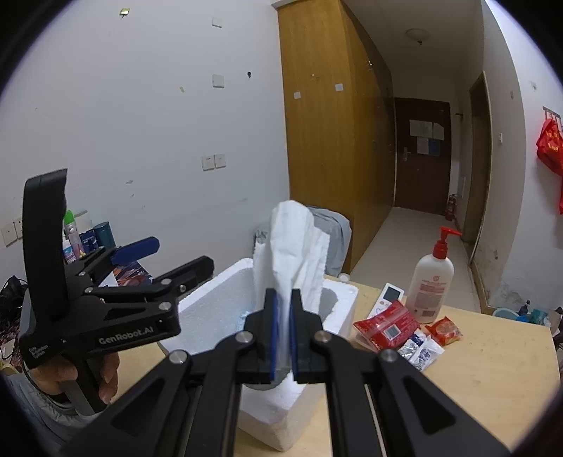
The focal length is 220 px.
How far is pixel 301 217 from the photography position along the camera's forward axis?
0.162 meters

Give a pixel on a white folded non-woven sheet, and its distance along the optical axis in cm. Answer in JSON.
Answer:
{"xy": [294, 246], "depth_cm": 14.2}

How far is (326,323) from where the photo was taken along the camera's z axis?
0.192 metres

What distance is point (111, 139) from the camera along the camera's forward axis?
66.5cm

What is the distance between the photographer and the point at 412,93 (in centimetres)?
258.7

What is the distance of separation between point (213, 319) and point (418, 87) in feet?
14.063

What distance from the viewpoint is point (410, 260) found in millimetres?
1939

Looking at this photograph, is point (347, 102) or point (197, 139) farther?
point (347, 102)

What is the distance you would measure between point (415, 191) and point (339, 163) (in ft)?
8.800

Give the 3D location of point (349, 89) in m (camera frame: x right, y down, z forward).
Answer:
(0.480, -1.073, 1.218)

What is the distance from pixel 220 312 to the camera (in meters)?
0.270

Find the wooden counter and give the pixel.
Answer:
(486, 369)

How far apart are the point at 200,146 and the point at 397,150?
3.478 m

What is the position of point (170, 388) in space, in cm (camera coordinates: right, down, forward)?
(-3.3, 4.5, 4.7)

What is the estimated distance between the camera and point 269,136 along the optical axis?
4.948 ft

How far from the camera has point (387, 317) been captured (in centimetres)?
31.7

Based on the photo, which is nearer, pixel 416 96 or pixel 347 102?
pixel 347 102

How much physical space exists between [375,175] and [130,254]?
7.644 feet

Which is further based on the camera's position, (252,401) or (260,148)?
(260,148)
